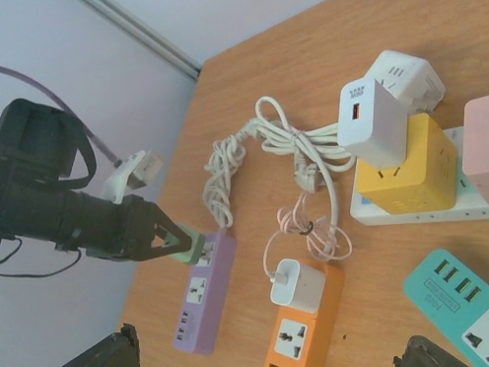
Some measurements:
If the wrist camera were aimed at the yellow cube adapter at (419, 186), which way should it pan to aim at the small white charger at (299, 283), left or right?
Left

If a scanner read this picture from top to bottom, which of the yellow cube adapter at (419, 186) or the small white charger at (299, 283) would get scanned first?
The yellow cube adapter

Suppose the robot is aiming for the small white charger at (299, 283) but is positioned above the yellow cube adapter at (419, 186) by mistake. To fix this, should it move right or left?
Left

